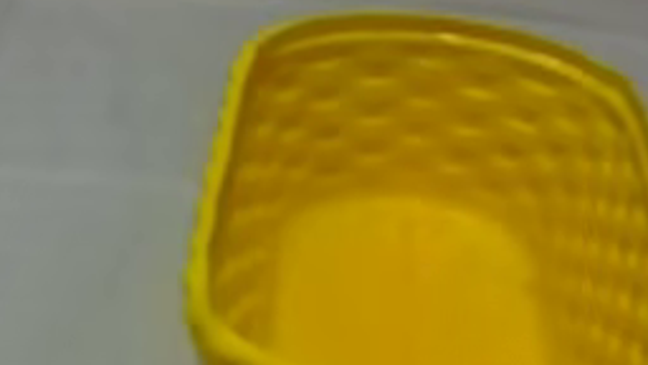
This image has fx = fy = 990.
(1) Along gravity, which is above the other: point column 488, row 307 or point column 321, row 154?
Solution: Point column 321, row 154
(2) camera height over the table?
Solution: ~34.5 centimeters
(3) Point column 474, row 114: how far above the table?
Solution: ~5.6 centimeters
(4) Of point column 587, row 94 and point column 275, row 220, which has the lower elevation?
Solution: Point column 275, row 220
